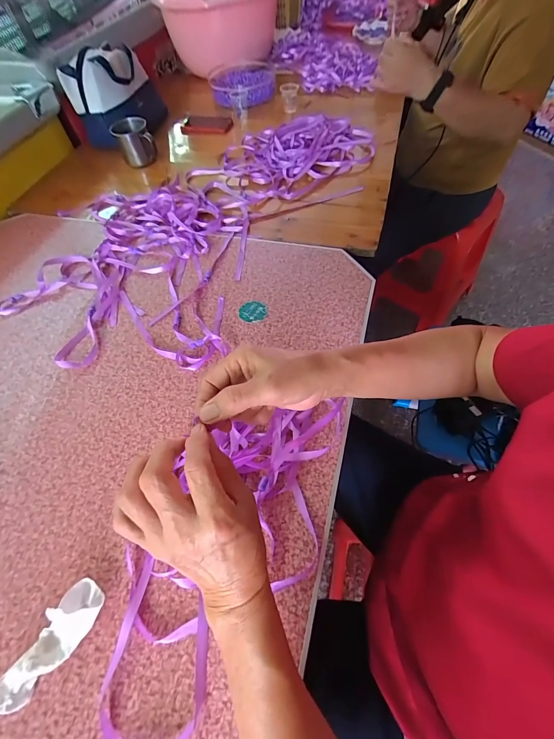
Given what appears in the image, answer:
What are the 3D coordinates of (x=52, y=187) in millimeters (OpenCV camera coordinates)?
(-544, -441, 790)

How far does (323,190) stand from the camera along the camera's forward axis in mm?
673

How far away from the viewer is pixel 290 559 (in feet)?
1.12

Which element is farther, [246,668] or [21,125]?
[21,125]

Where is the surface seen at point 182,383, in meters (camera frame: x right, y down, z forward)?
(-0.135, 0.021, 0.466)

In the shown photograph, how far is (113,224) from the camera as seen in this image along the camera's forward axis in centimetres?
65.4

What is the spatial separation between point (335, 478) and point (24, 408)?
436 mm

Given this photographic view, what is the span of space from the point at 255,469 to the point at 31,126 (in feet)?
3.21

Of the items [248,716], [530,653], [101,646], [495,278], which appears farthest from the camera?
[495,278]

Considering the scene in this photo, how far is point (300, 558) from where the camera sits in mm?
341

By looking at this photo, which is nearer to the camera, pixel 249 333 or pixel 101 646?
pixel 101 646

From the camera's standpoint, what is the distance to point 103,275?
0.59 meters

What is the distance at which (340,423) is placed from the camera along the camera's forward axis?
0.41m

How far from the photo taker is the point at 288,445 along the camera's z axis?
0.39m

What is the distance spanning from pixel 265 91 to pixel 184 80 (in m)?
0.45

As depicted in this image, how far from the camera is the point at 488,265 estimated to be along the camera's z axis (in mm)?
1405

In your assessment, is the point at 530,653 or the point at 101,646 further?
the point at 101,646

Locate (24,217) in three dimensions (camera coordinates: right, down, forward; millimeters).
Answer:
(-554, -335, 718)

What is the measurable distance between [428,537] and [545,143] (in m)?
2.17

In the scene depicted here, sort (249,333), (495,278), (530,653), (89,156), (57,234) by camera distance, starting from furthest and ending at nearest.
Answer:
(495,278) → (89,156) → (57,234) → (249,333) → (530,653)

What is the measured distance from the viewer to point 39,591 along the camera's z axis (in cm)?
34.2

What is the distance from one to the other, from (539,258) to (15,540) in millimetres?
1861

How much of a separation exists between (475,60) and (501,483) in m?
0.84
